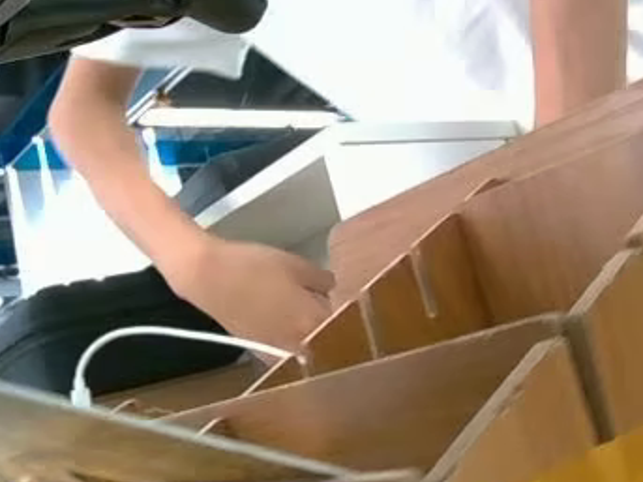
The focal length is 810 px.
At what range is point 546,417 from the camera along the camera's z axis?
0.358 ft

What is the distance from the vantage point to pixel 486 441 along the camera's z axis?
0.336ft

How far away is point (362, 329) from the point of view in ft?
0.73

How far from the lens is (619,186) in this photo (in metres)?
0.22

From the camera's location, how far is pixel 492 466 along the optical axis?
10.2cm

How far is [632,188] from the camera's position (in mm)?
218

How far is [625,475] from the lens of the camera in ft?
0.37

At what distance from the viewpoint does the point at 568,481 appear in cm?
10.7
